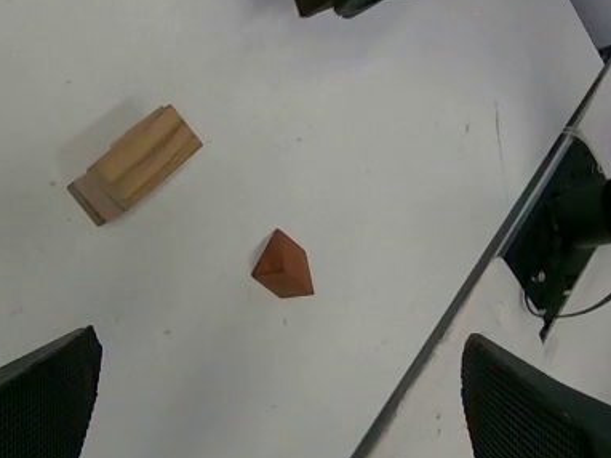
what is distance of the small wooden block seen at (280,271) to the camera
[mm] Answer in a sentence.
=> The small wooden block seen at (280,271) appears at a camera distance of 407 millimeters.
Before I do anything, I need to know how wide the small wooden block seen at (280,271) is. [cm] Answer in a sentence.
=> The small wooden block seen at (280,271) is roughly 4 centimeters across.
